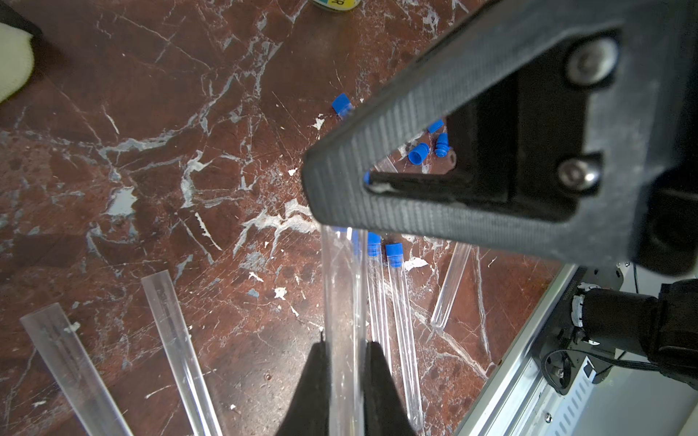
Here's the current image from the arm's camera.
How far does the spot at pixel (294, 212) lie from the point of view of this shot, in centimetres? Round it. Close to 21 cm.
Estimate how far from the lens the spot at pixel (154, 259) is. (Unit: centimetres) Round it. Roughly 17 cm.
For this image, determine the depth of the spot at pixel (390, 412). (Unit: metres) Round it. It's 0.06 m away.
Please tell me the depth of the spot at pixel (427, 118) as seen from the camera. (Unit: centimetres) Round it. Around 5 cm.
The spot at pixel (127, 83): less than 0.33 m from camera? yes
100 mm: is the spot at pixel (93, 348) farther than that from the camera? yes
